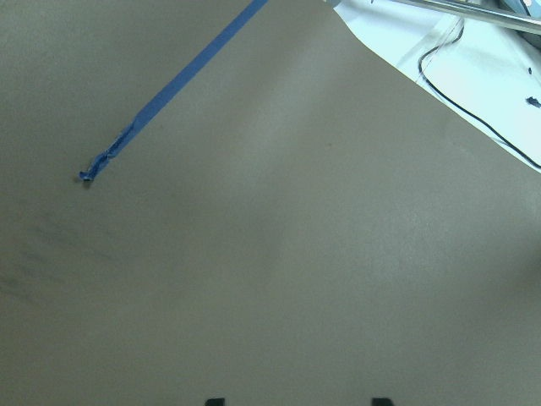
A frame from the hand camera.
<question>Give the range difference of the spot at pixel (36, 57) relative to the spot at pixel (200, 386). Reply in plain English.</question>
<answer>The spot at pixel (36, 57) is farther by 4.1cm.</answer>
<question>Tell me which of the spot at pixel (250, 85) and the spot at pixel (2, 362) is more distant from the lens. Reply in plain English.</question>
<answer>The spot at pixel (250, 85) is more distant.</answer>
<question>In this picture, how far from the camera is the spot at pixel (418, 265)? Reply in plain English.</question>
<answer>Looks like 30.0cm.</answer>
<question>What's the camera's distance to the spot at pixel (423, 243)? Reply in plain English.</question>
<answer>The depth is 30.8cm.</answer>
<question>please estimate depth for the spot at pixel (472, 288)
Reply in plain English.</question>
<answer>Around 30.7cm.</answer>
